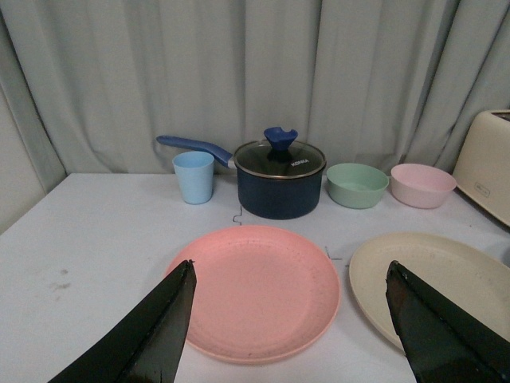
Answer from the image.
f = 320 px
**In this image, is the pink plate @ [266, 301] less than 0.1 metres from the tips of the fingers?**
Nope.

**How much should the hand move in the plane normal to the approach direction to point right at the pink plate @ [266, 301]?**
Right by 0.007 metres / down by 0.254 metres.

